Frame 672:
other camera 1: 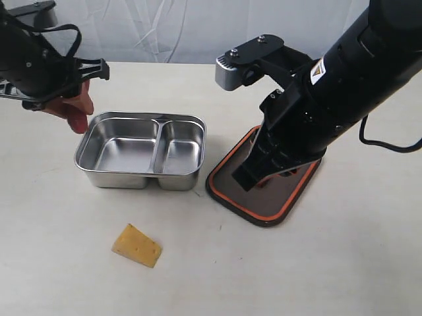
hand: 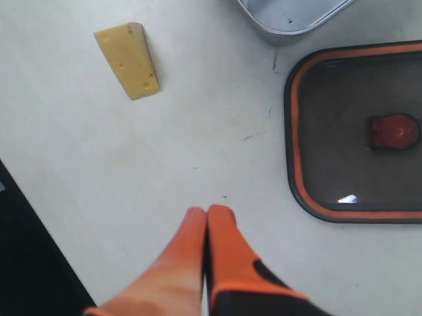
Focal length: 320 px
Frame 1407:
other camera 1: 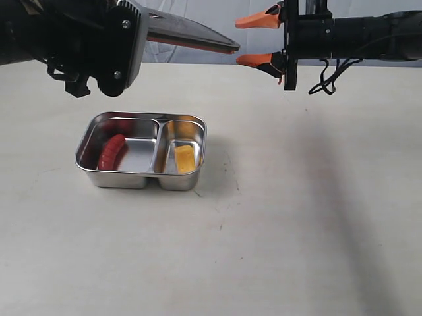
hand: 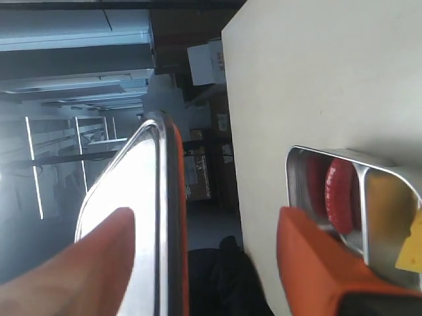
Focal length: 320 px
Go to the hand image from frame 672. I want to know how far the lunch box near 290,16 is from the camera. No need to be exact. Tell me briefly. Depth: 306 millimetres.
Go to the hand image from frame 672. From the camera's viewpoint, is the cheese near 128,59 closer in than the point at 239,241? no
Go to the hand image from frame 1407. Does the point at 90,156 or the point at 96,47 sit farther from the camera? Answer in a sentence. The point at 96,47 is the more distant one.
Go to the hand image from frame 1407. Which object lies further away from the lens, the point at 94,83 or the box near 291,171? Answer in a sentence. The point at 94,83 is further away.
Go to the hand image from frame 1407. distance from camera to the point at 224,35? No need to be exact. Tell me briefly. About 880 millimetres.
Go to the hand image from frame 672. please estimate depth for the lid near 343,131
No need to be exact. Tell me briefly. Around 294 millimetres.
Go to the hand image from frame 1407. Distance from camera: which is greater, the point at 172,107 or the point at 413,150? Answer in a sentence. That's the point at 172,107.
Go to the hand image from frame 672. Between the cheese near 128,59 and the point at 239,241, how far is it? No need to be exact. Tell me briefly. Close to 250 millimetres.
